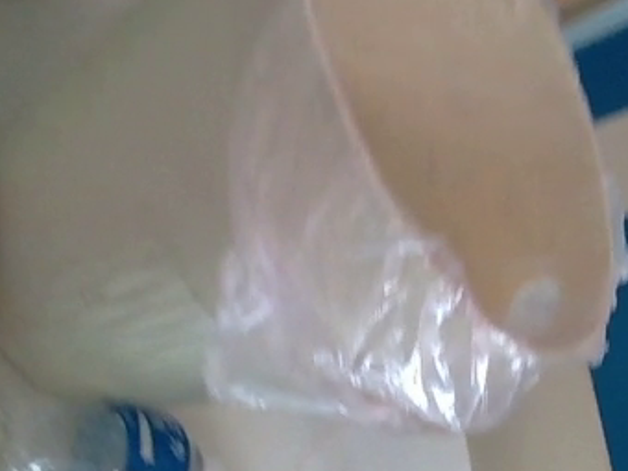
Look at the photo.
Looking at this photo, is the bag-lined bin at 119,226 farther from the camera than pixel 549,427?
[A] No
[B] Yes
[A] No

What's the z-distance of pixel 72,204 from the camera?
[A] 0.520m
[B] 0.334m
[B] 0.334m

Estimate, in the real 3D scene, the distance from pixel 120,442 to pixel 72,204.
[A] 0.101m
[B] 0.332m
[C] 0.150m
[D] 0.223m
[C] 0.150m

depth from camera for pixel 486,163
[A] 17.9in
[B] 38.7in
[A] 17.9in

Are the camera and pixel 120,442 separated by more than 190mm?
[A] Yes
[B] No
[A] Yes

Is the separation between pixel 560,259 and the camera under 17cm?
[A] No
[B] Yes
[A] No

